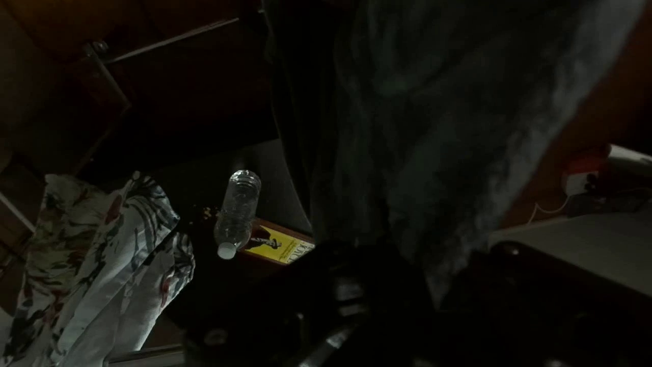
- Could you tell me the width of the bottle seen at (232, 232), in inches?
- 2.5 inches.
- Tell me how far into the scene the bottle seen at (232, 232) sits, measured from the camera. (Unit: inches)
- 25.4 inches.
